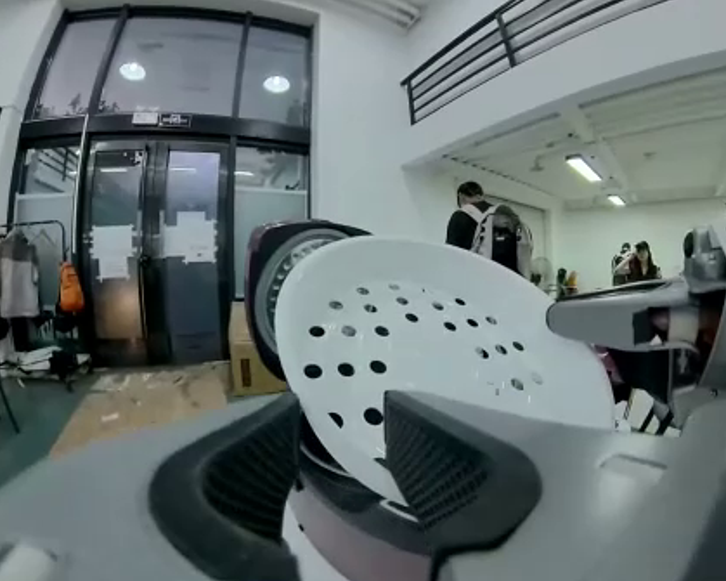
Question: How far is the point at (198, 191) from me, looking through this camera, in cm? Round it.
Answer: around 231 centimetres

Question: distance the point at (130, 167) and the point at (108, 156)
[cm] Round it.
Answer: around 30 centimetres

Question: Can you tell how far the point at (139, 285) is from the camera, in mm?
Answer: around 2115 millimetres

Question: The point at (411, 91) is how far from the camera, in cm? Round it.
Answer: around 302 centimetres

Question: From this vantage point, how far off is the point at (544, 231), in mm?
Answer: around 5542 millimetres

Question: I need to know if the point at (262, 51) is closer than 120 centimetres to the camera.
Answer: nope

